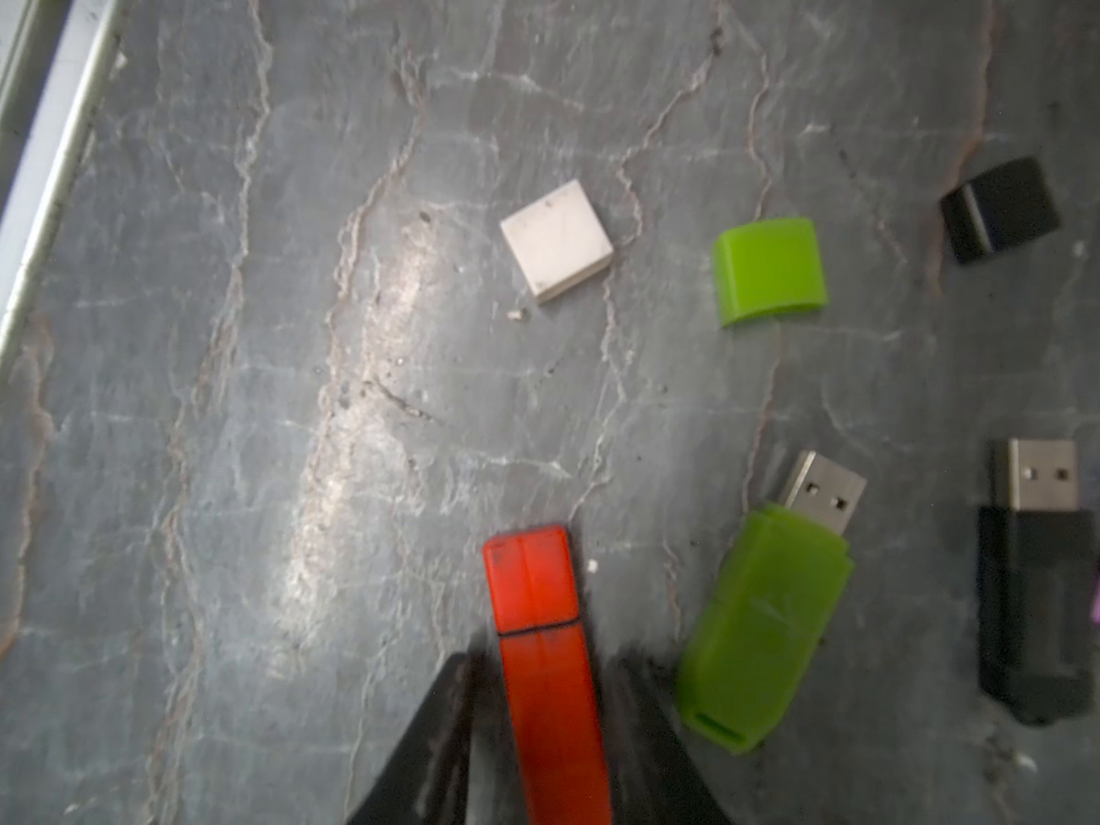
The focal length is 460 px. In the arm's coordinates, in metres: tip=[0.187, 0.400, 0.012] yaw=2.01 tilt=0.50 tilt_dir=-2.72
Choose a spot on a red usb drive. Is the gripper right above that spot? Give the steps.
Red usb drive: pixel (529, 565)
Where the gripper would land: (547, 677)
Offset right in the picture ~ -0.003 m
Offset up in the picture ~ 0.024 m
Picture right, in the arm's axes = (cos(yaw), sin(yaw)) = (cos(2.01), sin(2.01)) = (-0.425, 0.905)
Picture up, in the arm's axes = (-sin(yaw), cos(yaw)) = (-0.905, -0.425)
Move = offset right * picture right + offset up * picture up = -0.003 * (-0.425, 0.905) + 0.024 * (-0.905, -0.425) = (-0.020, -0.013) m
Goal = tip + move = (0.187, 0.400) + (-0.020, -0.013) = (0.167, 0.387) m
Length of the move = sqrt((-0.020)**2 + (-0.013)**2) = 0.024 m
Lined up (within 0.02 m)? 0.024 >= 0.02, so no
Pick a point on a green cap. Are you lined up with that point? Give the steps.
Green cap: pixel (768, 256)
Where the gripper would land: (547, 677)
Offset right in the picture ~ 0.043 m
Offset up in the picture ~ 0.079 m
Picture right, in the arm's axes = (cos(yaw), sin(yaw)) = (cos(2.01), sin(2.01)) = (-0.425, 0.905)
Picture up, in the arm's axes = (-sin(yaw), cos(yaw)) = (-0.905, -0.425)
Move = offset right * picture right + offset up * picture up = 0.043 * (-0.425, 0.905) + 0.079 * (-0.905, -0.425) = (-0.090, 0.005) m
Goal = tip + move = (0.187, 0.400) + (-0.090, 0.005) = (0.097, 0.405) m
Length of the move = sqrt((-0.090)**2 + 0.005**2) = 0.090 m
Lined up (within 0.02 m)? 0.090 >= 0.02, so no
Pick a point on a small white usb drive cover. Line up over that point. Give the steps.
Small white usb drive cover: pixel (557, 238)
Where the gripper would land: (547, 677)
Offset right in the picture ~ 0.002 m
Offset up in the picture ~ 0.082 m
Picture right, in the arm's axes = (cos(yaw), sin(yaw)) = (cos(2.01), sin(2.01)) = (-0.425, 0.905)
Picture up, in the arm's axes = (-sin(yaw), cos(yaw)) = (-0.905, -0.425)
Move = offset right * picture right + offset up * picture up = 0.002 * (-0.425, 0.905) + 0.082 * (-0.905, -0.425) = (-0.075, -0.033) m
Goal = tip + move = (0.187, 0.400) + (-0.075, -0.033) = (0.112, 0.367) m
Length of the move = sqrt((-0.075)**2 + (-0.033)**2) = 0.082 m
Already lined up (within 0.02 m)? 0.082 >= 0.02, so no
